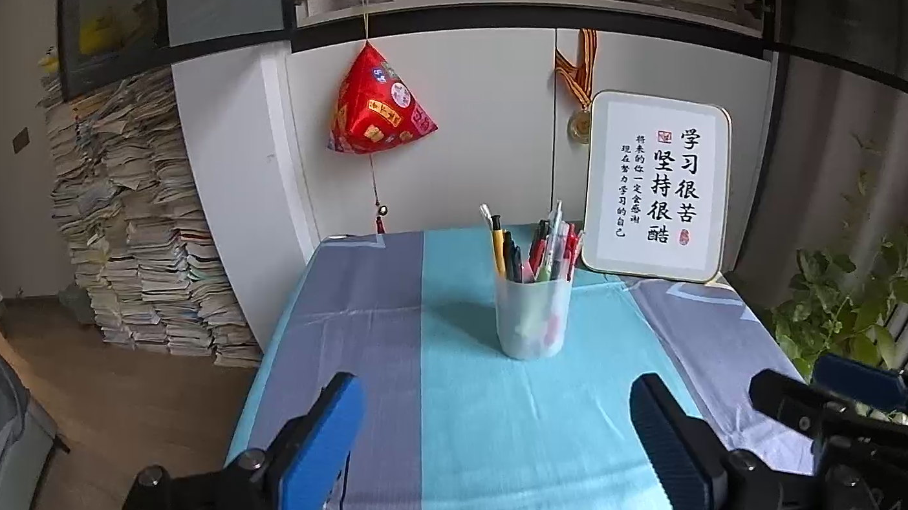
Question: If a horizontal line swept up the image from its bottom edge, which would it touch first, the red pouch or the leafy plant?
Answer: the leafy plant

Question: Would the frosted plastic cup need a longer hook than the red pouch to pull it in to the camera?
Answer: no

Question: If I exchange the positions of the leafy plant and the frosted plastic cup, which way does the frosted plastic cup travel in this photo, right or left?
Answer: right

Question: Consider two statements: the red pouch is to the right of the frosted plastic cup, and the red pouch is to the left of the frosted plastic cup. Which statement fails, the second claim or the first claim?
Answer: the first claim

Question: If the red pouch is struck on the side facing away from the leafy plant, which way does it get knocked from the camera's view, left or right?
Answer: right

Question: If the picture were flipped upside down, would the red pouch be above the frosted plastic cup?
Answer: no

